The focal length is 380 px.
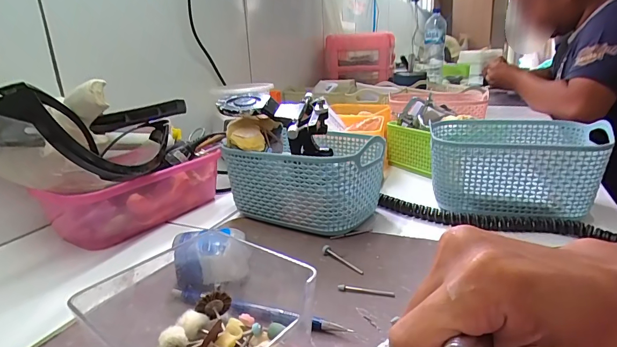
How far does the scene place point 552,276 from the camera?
0.154 meters

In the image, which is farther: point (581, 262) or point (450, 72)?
point (450, 72)

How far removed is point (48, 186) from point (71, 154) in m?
0.071

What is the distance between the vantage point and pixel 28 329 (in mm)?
298

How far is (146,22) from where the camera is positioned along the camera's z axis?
0.610 meters

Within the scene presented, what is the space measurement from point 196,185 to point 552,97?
88.7 cm

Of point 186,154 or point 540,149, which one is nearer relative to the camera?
point 540,149

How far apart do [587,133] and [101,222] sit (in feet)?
1.726

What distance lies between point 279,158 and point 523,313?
0.252 m

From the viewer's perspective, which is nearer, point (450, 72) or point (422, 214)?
point (422, 214)

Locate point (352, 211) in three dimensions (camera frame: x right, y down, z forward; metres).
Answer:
(0.043, 0.037, 0.367)

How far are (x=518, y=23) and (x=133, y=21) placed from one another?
1107 mm

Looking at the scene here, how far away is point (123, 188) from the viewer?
1.222ft

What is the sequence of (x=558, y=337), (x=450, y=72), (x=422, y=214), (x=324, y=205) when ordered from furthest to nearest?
1. (x=450, y=72)
2. (x=422, y=214)
3. (x=324, y=205)
4. (x=558, y=337)

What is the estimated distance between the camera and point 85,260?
36.6 cm

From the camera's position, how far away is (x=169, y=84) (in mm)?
693

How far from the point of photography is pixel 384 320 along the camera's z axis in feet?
0.841

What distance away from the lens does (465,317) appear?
0.147 meters

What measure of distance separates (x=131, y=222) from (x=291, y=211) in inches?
6.65

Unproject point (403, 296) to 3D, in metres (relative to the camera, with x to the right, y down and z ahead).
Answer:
(0.071, 0.092, 0.281)

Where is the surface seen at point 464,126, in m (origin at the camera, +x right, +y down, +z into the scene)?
(0.196, -0.059, 0.477)

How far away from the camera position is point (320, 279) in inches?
12.03

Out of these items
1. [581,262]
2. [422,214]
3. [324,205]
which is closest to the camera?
[581,262]
